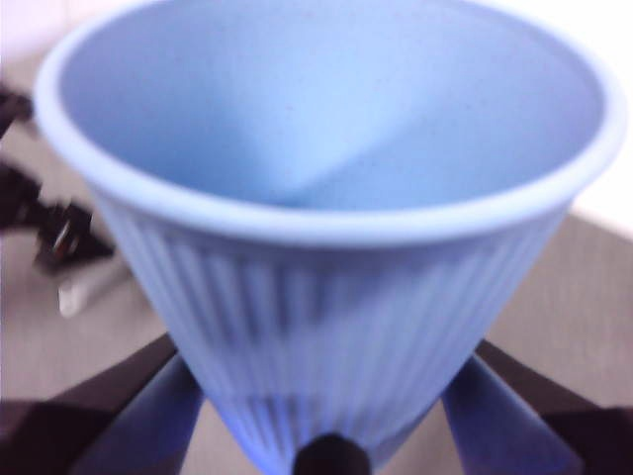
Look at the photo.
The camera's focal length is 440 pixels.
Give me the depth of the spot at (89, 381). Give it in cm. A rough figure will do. 8 cm.
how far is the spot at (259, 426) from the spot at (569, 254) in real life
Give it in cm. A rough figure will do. 71 cm.
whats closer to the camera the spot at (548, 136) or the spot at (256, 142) The spot at (548, 136).
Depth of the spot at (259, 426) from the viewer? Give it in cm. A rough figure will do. 8 cm.
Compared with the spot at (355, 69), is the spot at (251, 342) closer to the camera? Yes.
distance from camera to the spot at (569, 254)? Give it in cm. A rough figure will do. 68 cm.
